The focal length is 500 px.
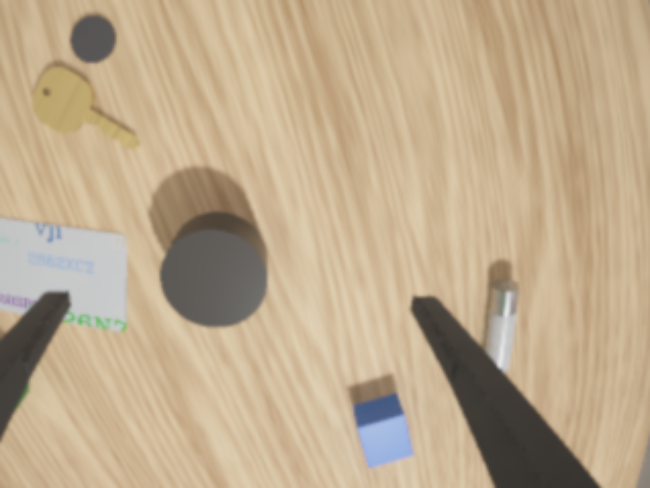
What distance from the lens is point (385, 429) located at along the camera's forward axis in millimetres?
252

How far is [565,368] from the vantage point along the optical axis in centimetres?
27.8

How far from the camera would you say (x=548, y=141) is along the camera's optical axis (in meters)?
0.226

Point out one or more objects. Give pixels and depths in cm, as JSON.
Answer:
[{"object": "coin", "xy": [93, 39], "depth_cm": 18.4}, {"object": "block", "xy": [383, 429], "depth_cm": 25.2}, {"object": "battery", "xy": [501, 321], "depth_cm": 24.2}, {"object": "key", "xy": [74, 107], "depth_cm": 19.2}, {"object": "card", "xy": [52, 262], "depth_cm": 22.0}, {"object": "cylinder", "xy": [215, 270], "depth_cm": 20.3}]

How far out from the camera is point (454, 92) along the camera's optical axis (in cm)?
21.2

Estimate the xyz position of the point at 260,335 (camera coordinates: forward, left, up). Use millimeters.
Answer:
(245, 31, -46)

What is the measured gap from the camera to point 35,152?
0.658ft

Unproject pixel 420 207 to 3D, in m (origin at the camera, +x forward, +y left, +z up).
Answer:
(0.230, -0.044, 0.016)

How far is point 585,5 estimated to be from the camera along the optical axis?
0.667 feet

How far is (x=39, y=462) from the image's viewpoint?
0.269m

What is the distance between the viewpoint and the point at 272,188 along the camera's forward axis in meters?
0.219

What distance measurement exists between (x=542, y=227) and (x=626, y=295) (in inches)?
3.33
